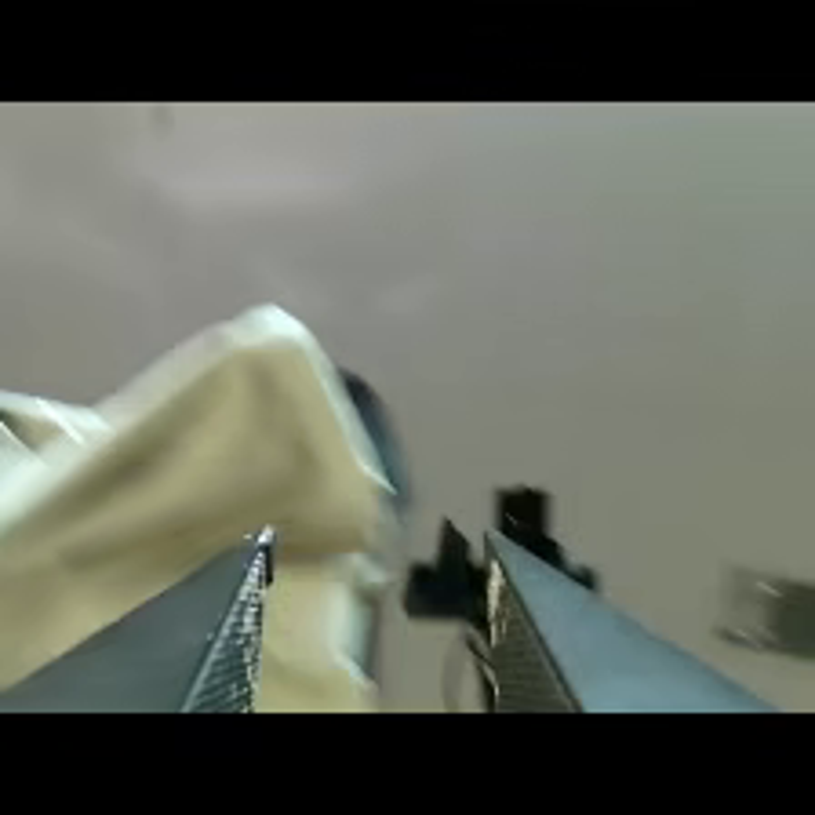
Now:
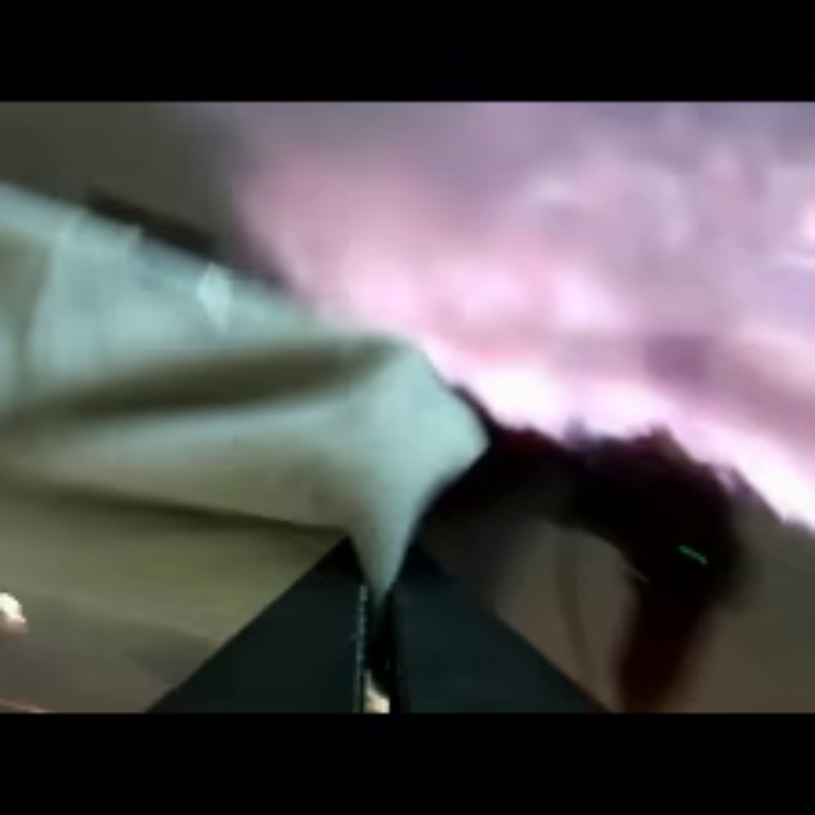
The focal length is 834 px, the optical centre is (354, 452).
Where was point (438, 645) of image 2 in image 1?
on the gripper
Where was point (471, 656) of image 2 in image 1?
on the gripper
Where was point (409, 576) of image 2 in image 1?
on the gripper
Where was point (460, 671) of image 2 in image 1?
on the gripper
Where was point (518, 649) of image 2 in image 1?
on the gripper
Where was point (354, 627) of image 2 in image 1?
on the gripper
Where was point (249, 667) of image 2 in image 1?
on the gripper
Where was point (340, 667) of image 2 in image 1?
on the gripper
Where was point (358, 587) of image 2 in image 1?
on the gripper
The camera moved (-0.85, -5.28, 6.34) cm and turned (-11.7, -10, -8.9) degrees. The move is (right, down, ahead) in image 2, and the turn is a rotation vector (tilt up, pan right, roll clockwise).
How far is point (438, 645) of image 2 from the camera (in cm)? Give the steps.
Match in image 1: it moves with the camera, so can't triangulate
Depth by eye: about 11.6 cm
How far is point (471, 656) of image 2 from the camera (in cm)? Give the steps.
Match in image 1: it moves with the camera, so can't triangulate
Depth by eye: about 11.2 cm
